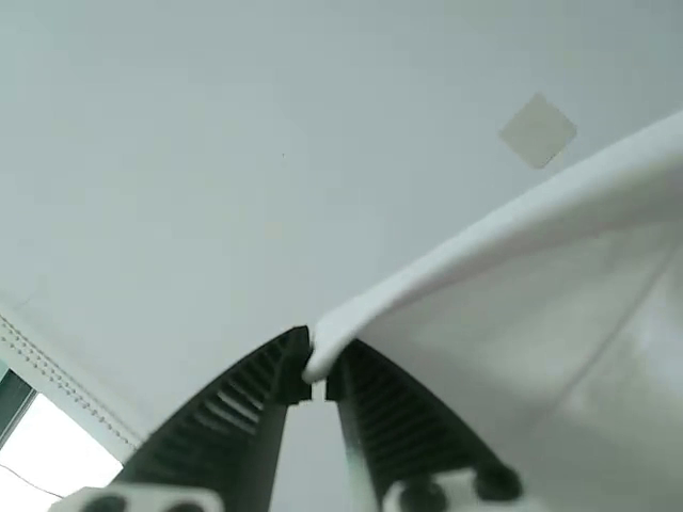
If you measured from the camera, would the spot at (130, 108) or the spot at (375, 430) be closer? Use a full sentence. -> Checking the spot at (130, 108) against the spot at (375, 430), the one with less depth is the spot at (375, 430).
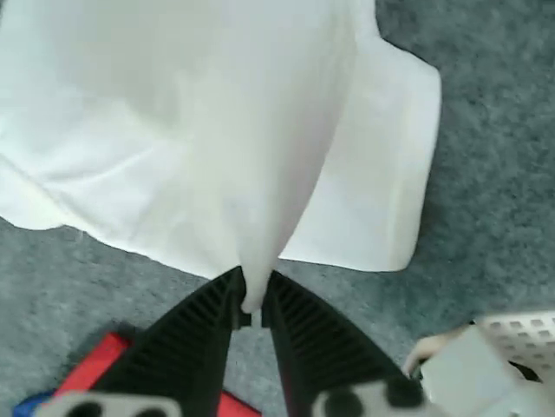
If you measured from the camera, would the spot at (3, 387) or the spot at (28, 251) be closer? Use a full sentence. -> Checking the spot at (3, 387) against the spot at (28, 251), the one with less depth is the spot at (28, 251).
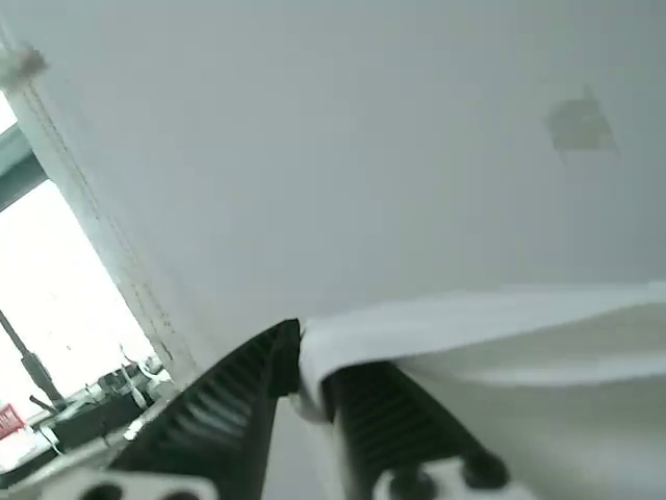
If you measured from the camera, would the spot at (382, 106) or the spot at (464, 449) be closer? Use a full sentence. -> Checking the spot at (382, 106) against the spot at (464, 449), the one with less depth is the spot at (464, 449).
